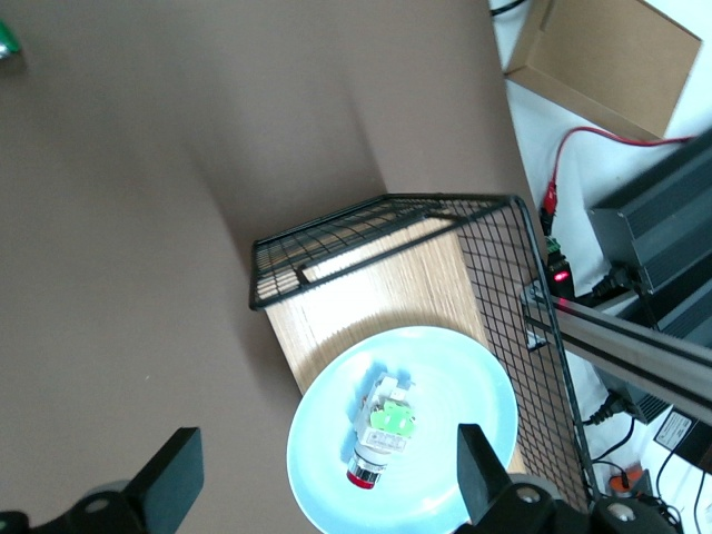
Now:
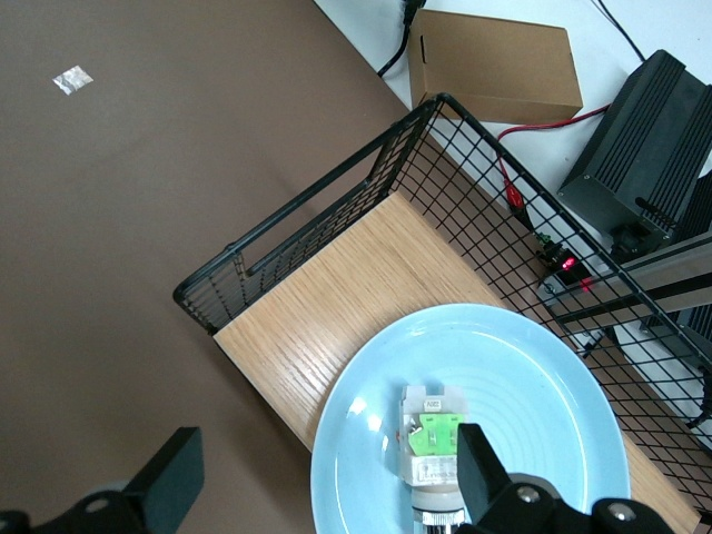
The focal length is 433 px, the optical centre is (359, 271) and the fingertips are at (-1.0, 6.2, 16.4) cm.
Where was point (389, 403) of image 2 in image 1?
[368, 377]
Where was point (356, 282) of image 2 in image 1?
[381, 277]
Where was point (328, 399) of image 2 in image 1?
[327, 367]
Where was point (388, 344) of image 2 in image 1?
[386, 337]
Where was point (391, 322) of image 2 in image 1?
[395, 325]
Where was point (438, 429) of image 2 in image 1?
[393, 414]
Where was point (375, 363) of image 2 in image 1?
[370, 346]
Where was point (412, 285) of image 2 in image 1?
[422, 294]
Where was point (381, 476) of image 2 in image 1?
[341, 420]
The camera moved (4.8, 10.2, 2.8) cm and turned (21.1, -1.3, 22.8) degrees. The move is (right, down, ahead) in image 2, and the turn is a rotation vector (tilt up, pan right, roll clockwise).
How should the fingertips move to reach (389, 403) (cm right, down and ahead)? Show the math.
Same point in image 1: (368, 377)
Lens distortion: small
With the camera's turn undone = (368, 377) rotated by (-21.1, 1.3, -22.8) degrees = (463, 551)
Shift in y = 551 − 403 = 148 px
Pixels from centre = 551 − 271 = 280 px
Depth = (focal length × move down − pixels from centre × move ahead) / shift = (433 × 10.2 − 280 × 2.8) / 148 = (4416.6 − 784) / 148 = 3632.6 / 148 = 24.5 cm
Right of the camera = (x − centre x) × depth / focal length = (389 − 359) × 24.5 / 433 = 1.7 cm
Down from the camera = (y − centre y) × depth / focal length = (403 − 271) × 24.5 / 433 = 7.5 cm
Offset = (right, down, depth) − fingertips = (1.7, 7.5, 24.5) − (-1.0, 6.2, 16.4) = (2.7, 1.3, 8.1) cm
Between the fingers? no
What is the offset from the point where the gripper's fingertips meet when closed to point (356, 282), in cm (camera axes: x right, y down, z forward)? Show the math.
Same point in image 1: (381, 277)
Lens distortion: small
With the camera's turn undone = (381, 277) rotated by (-21.1, 1.3, -22.8) degrees = (426, 428)
Shift in y = 428 − 282 = 146 px
Pixels from centre = 428 − 271 = 157 px
Depth = (focal length × move down − pixels from centre × move ahead) / shift = (433 × 10.2 − 157 × 2.8) / 146 = (4416.6 − 439.6) / 146 = 3977 / 146 = 27.2 cm
Right of the camera = (x − centre x) × depth / focal length = (356 − 359) × 27.2 / 433 = -0.2 cm
Down from the camera = (y − centre y) × depth / focal length = (282 − 271) × 27.2 / 433 = 0.7 cm
Offset = (right, down, depth) − fingertips = (-0.2, 0.7, 27.2) − (-1.0, 6.2, 16.4) = (0.8, -5.5, 10.8) cm
Between the fingers? no
